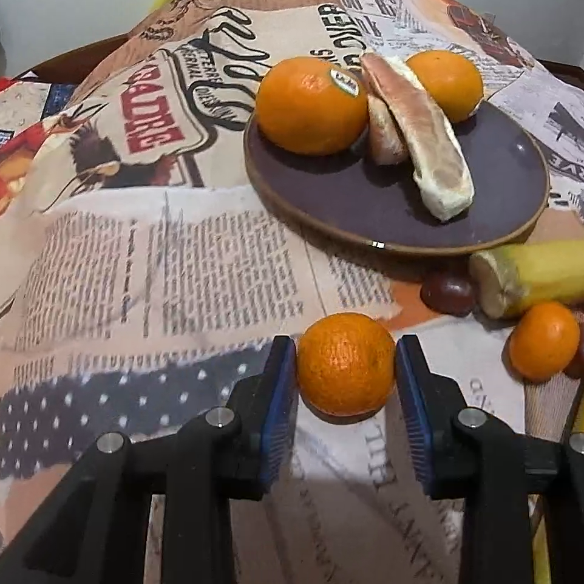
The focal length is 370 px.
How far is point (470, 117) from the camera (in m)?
0.26
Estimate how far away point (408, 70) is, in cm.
22.9
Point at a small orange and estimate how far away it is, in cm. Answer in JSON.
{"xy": [346, 363], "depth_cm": 10.6}
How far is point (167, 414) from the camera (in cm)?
11.7
